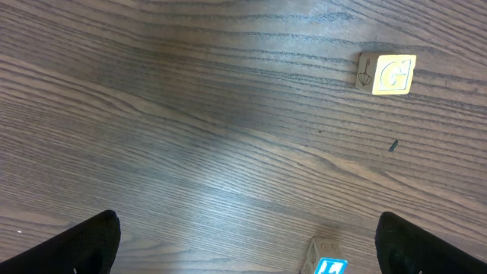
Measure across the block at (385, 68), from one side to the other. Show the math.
Real size ≈ 3.0 cm
Edges: (384, 94), (386, 54)
Size in the image = √((386 - 384)² + (94 - 54)²) = 40 px
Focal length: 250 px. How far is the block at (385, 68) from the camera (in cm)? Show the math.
Distance = focal length · real size / size in the image = 250 · 3.0 / 40 = 18.8 cm
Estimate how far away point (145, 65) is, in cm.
21.2
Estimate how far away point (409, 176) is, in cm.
26.0
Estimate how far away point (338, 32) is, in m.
0.206
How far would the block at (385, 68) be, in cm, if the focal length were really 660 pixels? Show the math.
Distance = focal length · real size / size in the image = 660 · 3.0 / 40 = 49.5 cm
